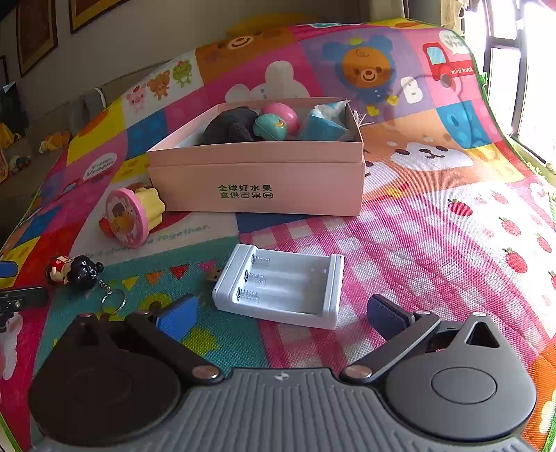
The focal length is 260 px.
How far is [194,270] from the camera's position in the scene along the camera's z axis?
19.0 cm

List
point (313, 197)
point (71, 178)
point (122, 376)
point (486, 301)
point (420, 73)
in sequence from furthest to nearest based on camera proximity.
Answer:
point (71, 178) → point (420, 73) → point (313, 197) → point (486, 301) → point (122, 376)

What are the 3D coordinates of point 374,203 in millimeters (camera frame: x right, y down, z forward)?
(90, -31, 240)

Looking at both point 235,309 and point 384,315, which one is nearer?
point 384,315

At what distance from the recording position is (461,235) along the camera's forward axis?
0.195 metres

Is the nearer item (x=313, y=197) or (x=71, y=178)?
(x=313, y=197)

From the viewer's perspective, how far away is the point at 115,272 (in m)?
0.193

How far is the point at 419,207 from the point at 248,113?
22.0 cm

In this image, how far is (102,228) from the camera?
222 mm

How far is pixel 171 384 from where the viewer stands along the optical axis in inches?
1.96

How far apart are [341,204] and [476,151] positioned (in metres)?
0.346

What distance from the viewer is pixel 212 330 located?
149mm

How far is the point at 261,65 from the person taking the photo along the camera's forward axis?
392 mm

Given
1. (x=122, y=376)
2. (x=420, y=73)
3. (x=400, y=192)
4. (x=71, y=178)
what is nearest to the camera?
(x=122, y=376)

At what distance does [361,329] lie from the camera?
14.3cm

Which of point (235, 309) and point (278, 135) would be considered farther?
point (278, 135)

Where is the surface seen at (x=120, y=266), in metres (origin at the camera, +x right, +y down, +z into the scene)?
(-0.145, 0.028, 0.198)

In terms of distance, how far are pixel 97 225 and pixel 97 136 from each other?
0.350 m

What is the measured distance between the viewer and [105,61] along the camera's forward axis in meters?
1.029

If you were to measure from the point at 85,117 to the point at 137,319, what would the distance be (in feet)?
5.230

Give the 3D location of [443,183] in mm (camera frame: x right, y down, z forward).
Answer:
(195, -64, 267)

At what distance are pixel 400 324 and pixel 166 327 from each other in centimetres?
9.3

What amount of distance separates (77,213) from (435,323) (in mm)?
405
